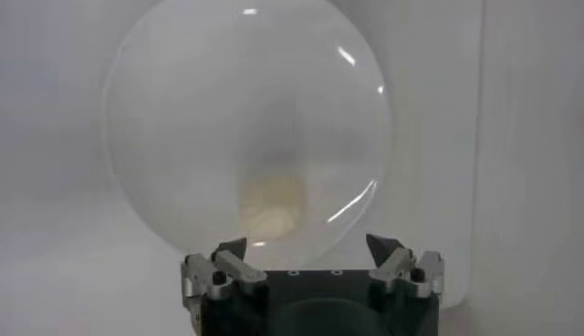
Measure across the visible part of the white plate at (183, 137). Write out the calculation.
Physical size ≈ 31.3 cm
Edges: (109, 134), (389, 134)
Apparent size = 389 - 109 = 280 px
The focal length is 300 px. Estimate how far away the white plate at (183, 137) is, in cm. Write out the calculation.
Distance = focal length * physical size / apparent size = 300 * 31.3 / 280 = 33.5 cm
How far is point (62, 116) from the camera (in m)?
0.29
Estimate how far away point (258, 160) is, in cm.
34.5
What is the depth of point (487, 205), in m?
0.43
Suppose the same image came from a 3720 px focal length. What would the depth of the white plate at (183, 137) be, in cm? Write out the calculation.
Distance = focal length * physical size / apparent size = 3720 * 31.3 / 280 = 415.8 cm
